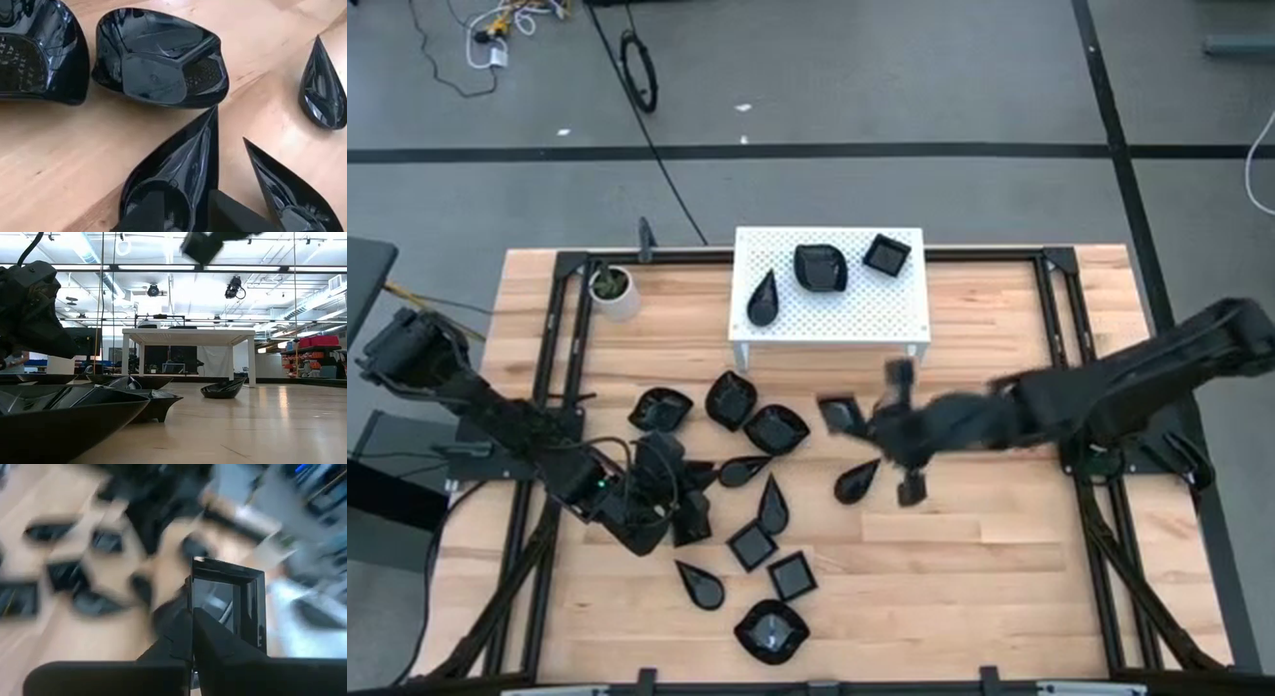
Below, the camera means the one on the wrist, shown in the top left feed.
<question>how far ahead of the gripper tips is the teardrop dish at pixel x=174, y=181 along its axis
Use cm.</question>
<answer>5.7 cm</answer>
